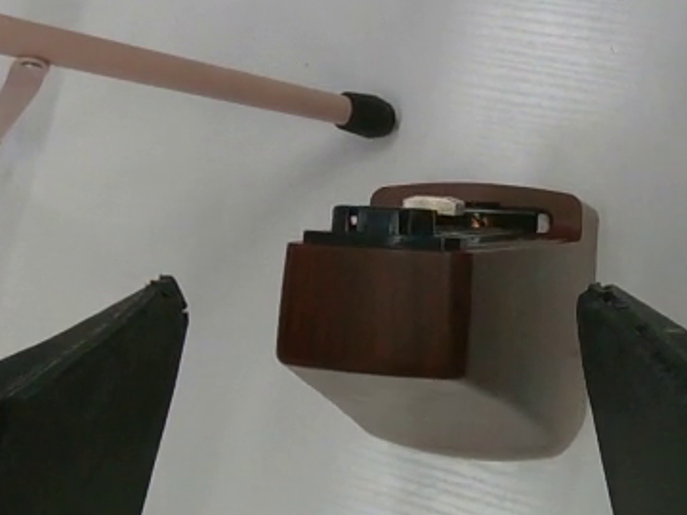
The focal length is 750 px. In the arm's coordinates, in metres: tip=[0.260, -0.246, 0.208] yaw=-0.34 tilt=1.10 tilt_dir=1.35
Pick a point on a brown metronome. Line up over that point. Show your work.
Brown metronome: at (430, 308)
Spot straight below the gripper: (383, 305)
Offset right in the image ≈ 0.011 m
Offset up in the image ≈ -0.001 m
Image right, in the arm's axes = (cos(yaw), sin(yaw)) = (cos(-0.34), sin(-0.34)) = (0.943, -0.333)
Image up, in the arm's axes = (-sin(yaw), cos(yaw)) = (0.333, 0.943)
Move = offset right × image right + offset up × image up = 0.011 × (0.943, -0.333) + (-0.001) × (0.333, 0.943) = (0.010, -0.005) m
Goal = tip + move = (0.260, -0.246) + (0.010, -0.005) = (0.270, -0.251) m
Length of the move = √(0.010² + (-0.005)²) = 0.011 m
Already lined up (within 0.02 m)? 0.011 < 0.02, so yes
